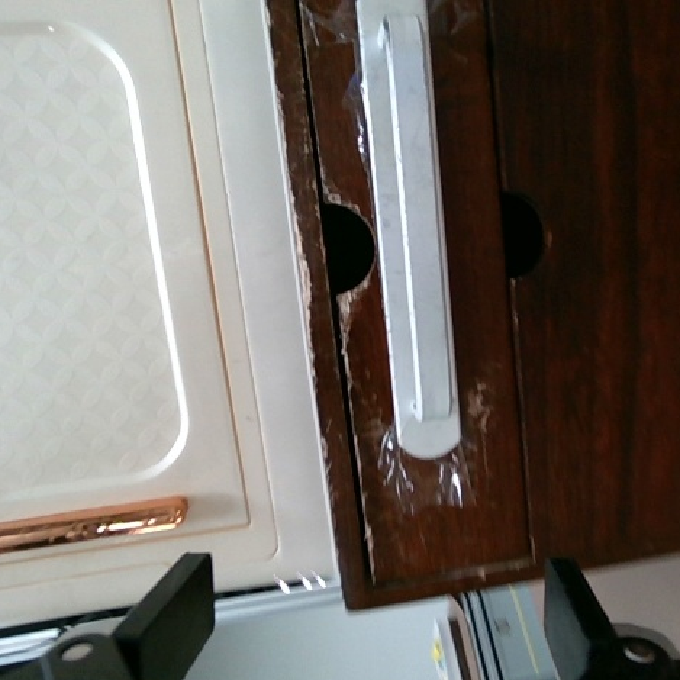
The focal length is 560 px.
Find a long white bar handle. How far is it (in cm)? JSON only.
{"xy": [409, 232], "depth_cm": 24.3}
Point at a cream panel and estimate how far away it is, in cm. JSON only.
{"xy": [65, 289], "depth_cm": 25.5}
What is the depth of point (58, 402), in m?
0.261
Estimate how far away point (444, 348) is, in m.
0.256
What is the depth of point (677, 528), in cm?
30.2
